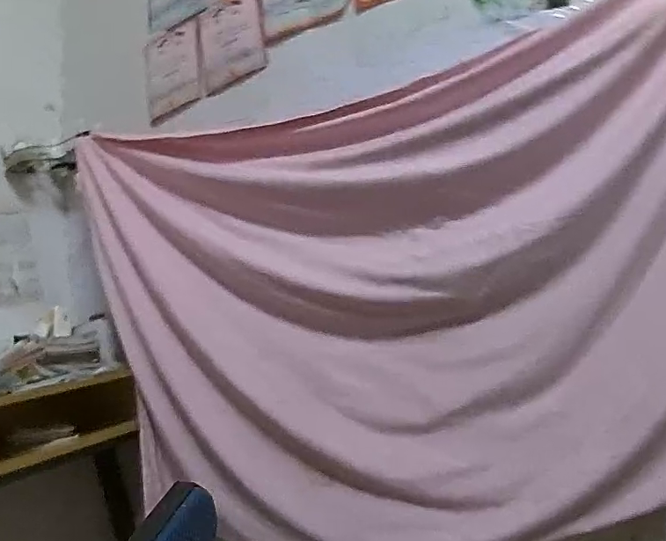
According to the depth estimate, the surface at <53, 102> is 1.60 meters from the camera.
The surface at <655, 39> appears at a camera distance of 0.85 meters.
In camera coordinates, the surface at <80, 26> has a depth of 1.62 meters.
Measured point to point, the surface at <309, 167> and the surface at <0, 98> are 1.09 meters apart.
